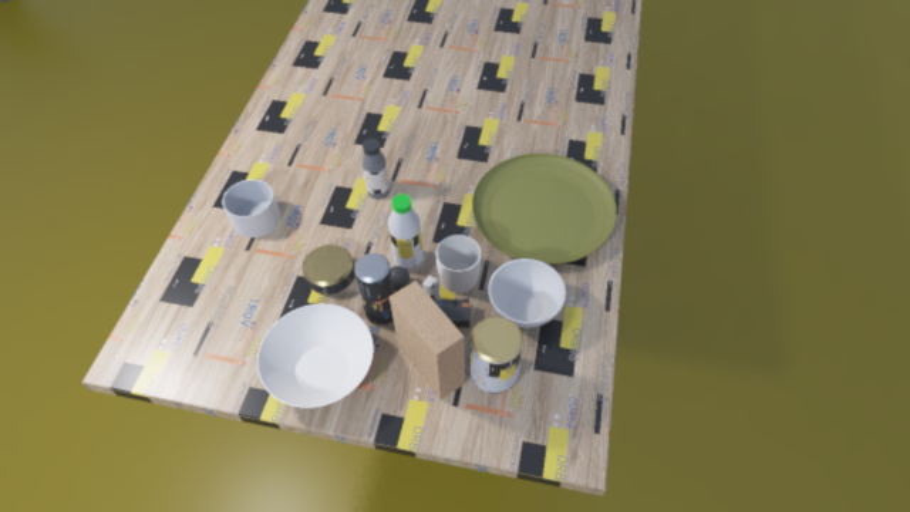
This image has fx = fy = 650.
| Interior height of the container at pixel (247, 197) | 5.1 cm |
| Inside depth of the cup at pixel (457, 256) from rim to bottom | 6.9 cm |
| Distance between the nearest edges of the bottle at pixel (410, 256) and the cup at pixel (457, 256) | 3.2 cm |
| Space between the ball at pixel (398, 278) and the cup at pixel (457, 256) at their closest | 4.7 cm |
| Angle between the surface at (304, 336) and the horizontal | 46 degrees |
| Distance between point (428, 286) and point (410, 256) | 7.5 cm |
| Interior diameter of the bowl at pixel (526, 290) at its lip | 11.5 cm |
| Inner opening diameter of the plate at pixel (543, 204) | 25.7 cm |
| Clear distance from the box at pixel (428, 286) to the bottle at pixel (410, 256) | 5.4 cm |
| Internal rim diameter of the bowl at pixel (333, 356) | 16.9 cm |
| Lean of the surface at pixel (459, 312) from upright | 90 degrees |
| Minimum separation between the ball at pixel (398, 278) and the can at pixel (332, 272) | 5.6 cm |
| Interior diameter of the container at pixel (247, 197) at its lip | 8.4 cm |
